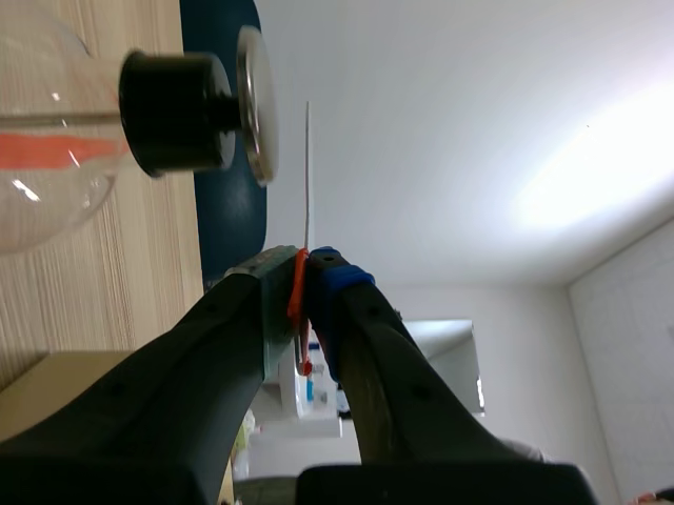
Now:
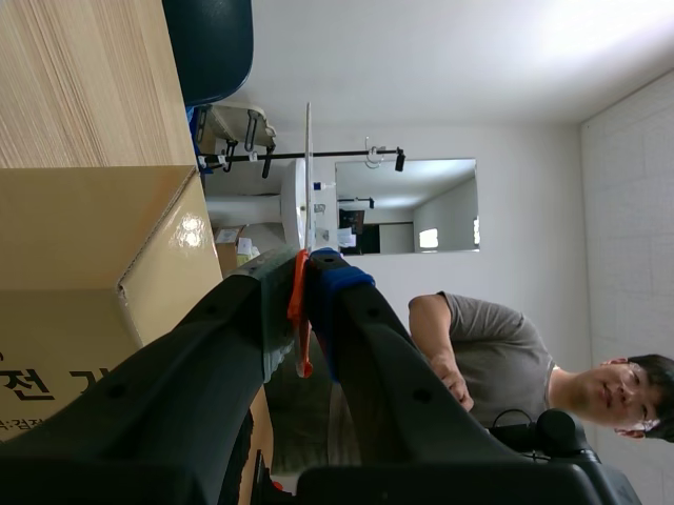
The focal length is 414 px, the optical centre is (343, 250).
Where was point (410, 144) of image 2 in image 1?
[407, 305]
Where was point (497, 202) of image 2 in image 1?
[498, 362]
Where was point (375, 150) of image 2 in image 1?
hidden
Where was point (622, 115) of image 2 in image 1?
[605, 278]
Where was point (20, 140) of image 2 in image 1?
[73, 327]
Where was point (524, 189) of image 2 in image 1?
[524, 349]
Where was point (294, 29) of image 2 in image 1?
[300, 207]
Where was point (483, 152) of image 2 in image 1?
[479, 312]
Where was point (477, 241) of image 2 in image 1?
[482, 404]
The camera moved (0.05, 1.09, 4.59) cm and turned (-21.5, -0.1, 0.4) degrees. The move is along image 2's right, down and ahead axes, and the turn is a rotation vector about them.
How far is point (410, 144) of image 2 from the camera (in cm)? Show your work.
In image 1: (407, 305)
Lens distortion: small
With the camera's turn undone = (407, 305) rotated by (21.5, 0.1, -0.4) degrees = (409, 147)
Disparity in y = 147 - 144 = 3 px, too small to triangulate
Estimated depth ≈ 264.4 cm
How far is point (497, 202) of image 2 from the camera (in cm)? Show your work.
In image 1: (498, 362)
Lens distortion: small
With the camera's turn undone = (498, 362) rotated by (21.5, 0.1, -0.4) degrees = (495, 203)
Disparity in x = 495 - 497 = -2 px, too small to triangulate
Estimated depth ≈ 262.5 cm
